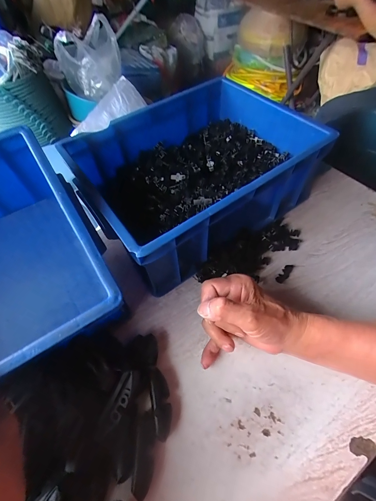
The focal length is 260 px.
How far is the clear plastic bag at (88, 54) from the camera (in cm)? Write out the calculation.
Endpoints: (63, 31), (98, 102)
True size ≈ 34.6 cm
Size in pixels = √((98 − 63)² + (102 − 31)²) = 79 px
Depth = focal length × true size ÷ size in pixels = 260 × 34.6 ÷ 79 = 113.9 cm
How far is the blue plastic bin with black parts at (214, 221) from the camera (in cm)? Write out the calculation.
Endpoints: (135, 262), (334, 129)
True size ≈ 38.9 cm
Size in pixels = √((334 − 135)² + (262 − 129)²) = 239 px
Depth = focal length × true size ÷ size in pixels = 260 × 38.9 ÷ 239 = 42.3 cm
